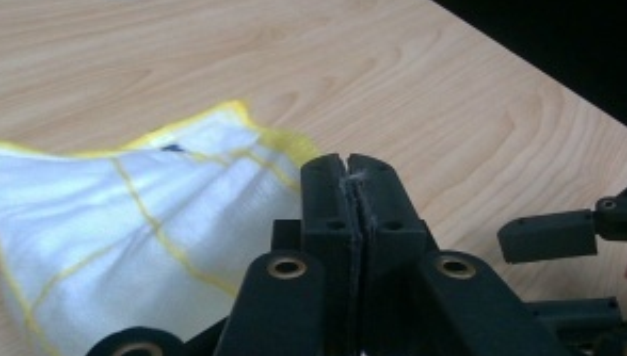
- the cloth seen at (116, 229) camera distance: 19 cm.
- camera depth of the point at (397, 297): 8 cm.
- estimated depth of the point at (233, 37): 33 cm.
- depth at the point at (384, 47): 37 cm.
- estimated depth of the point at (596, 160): 34 cm.
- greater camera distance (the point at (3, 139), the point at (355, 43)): The point at (355, 43).
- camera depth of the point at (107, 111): 25 cm.
